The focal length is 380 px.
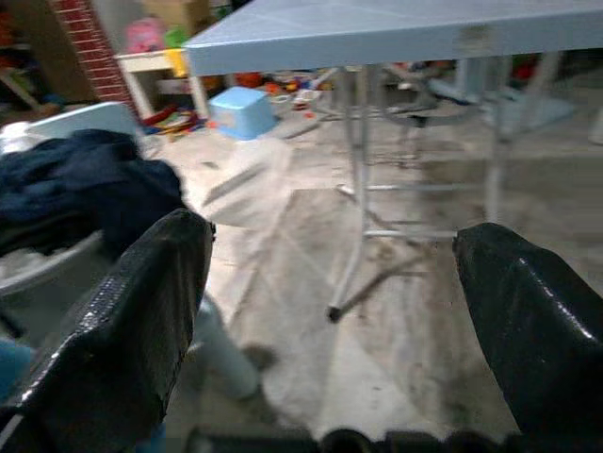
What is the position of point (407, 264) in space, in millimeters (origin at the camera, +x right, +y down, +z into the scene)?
(323, 126, 1167)

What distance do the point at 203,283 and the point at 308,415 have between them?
0.887m

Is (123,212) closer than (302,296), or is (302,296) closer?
(123,212)

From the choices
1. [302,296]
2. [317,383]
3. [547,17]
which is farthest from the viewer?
[302,296]

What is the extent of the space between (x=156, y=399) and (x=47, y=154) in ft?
1.901

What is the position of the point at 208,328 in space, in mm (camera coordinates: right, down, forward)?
(-186, 212, 771)

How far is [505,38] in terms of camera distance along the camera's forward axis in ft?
1.478

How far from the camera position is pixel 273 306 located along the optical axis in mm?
1129

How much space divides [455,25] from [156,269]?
0.502 meters

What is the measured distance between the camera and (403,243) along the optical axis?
124.0 centimetres

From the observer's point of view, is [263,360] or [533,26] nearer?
[533,26]

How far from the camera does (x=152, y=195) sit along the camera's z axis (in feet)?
1.711

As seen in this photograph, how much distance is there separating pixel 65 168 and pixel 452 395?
0.867 meters

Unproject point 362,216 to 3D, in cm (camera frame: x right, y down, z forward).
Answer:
(17.0, -1.8, 107.2)

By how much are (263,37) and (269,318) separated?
0.779m

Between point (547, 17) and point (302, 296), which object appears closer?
point (547, 17)

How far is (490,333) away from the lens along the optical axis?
85 millimetres

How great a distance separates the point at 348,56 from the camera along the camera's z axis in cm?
50.3

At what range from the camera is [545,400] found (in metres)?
0.068

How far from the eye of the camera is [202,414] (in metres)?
0.915

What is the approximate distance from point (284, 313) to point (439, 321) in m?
0.423

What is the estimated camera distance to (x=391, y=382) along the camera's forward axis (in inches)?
35.54

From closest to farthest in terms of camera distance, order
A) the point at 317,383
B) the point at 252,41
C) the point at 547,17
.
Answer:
the point at 547,17 → the point at 252,41 → the point at 317,383
